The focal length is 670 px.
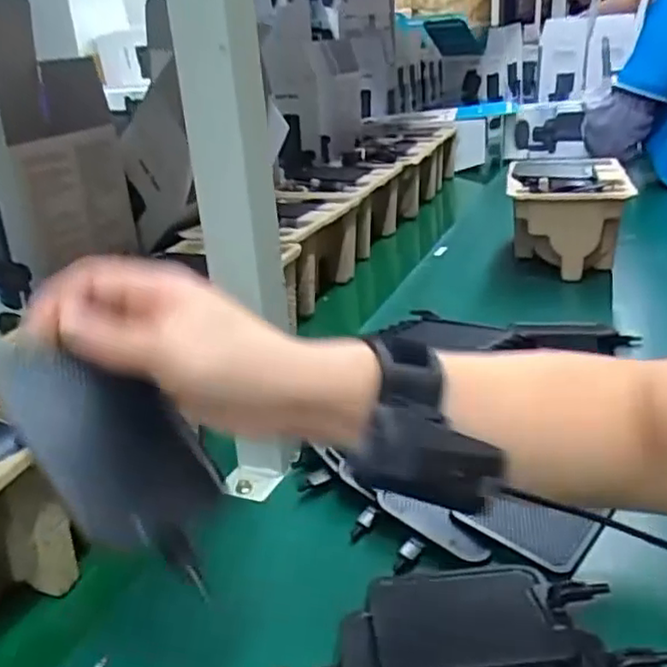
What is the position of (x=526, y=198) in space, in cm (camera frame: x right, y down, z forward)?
(22.4, -15.7, 77.4)

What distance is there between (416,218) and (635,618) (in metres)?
0.864

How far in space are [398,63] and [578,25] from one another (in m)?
0.724

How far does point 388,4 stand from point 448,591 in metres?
2.153

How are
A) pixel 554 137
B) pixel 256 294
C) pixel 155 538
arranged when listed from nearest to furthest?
pixel 155 538, pixel 256 294, pixel 554 137

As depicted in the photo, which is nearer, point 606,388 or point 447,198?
point 606,388

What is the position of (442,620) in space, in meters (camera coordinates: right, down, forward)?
(0.057, 0.151, 0.351)

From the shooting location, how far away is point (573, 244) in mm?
792

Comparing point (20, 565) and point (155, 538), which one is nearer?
point (155, 538)

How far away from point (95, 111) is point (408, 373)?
0.598 metres

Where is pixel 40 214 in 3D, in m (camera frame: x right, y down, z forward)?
(-0.288, -0.117, 0.654)

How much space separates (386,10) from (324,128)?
98.0 cm

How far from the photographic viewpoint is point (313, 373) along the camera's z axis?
29.2 cm

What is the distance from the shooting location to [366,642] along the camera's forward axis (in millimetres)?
336

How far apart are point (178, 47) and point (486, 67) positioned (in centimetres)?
174.7

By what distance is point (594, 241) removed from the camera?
0.789 metres

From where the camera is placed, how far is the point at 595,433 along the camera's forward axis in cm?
32.9

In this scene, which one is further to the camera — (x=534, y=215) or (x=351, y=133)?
(x=351, y=133)

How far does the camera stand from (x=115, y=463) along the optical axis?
1.050 ft

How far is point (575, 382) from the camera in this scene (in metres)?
0.333

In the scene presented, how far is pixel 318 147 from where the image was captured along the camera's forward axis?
55.59 inches

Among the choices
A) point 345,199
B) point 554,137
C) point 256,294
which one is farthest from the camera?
point 554,137

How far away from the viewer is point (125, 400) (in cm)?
31.3
